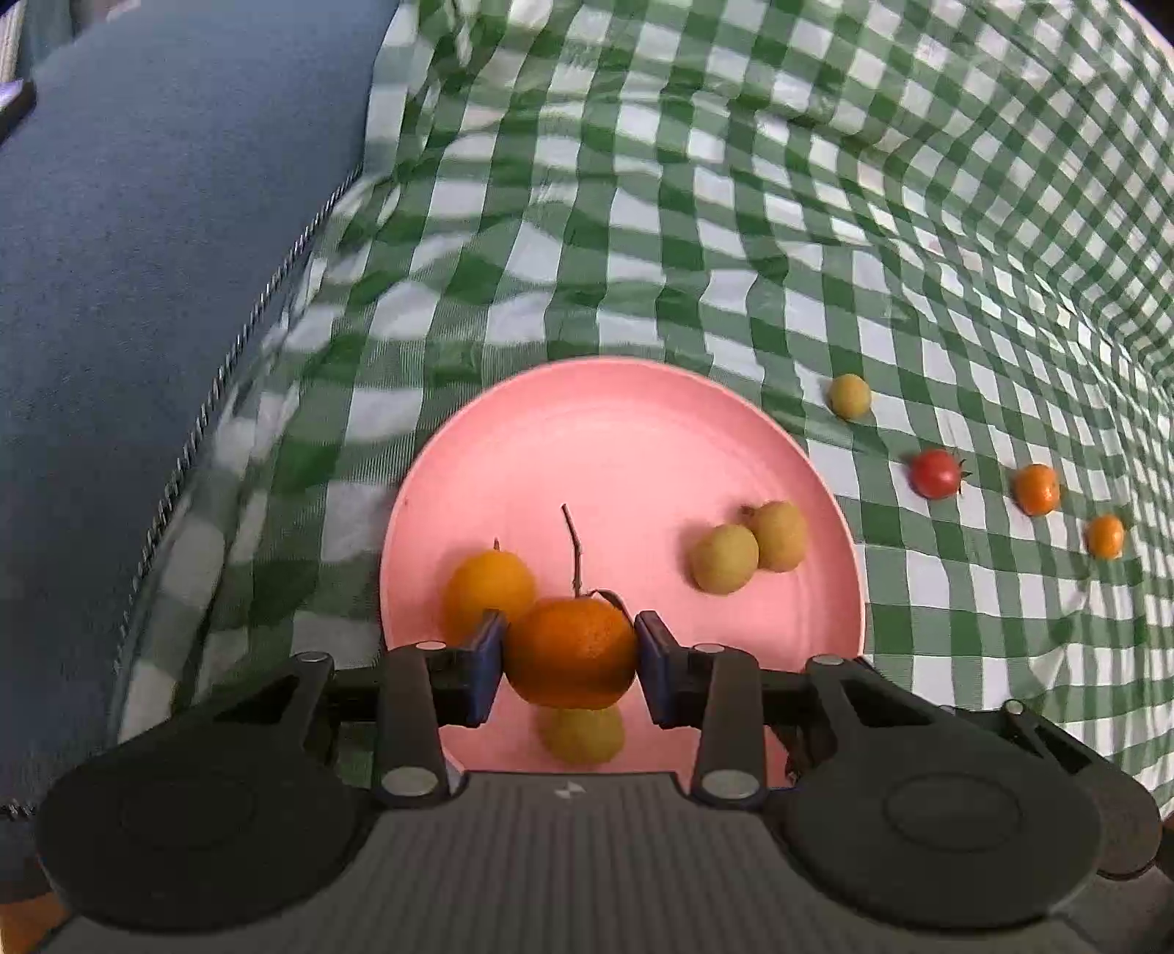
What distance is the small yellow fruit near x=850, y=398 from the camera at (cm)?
29.2 centimeters from the camera.
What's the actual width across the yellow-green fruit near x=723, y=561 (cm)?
3.2 centimeters wide.
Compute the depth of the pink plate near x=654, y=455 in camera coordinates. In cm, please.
24.6 centimeters from the camera.
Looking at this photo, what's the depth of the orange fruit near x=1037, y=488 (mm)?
Estimated at 288 millimeters.
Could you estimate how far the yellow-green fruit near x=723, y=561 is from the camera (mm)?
Somewhere near 217 millimeters.
